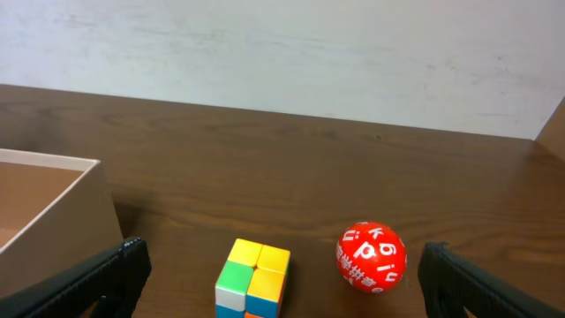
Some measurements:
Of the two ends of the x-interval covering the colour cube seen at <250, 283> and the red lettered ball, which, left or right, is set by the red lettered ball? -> right
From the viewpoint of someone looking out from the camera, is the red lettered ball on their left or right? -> right
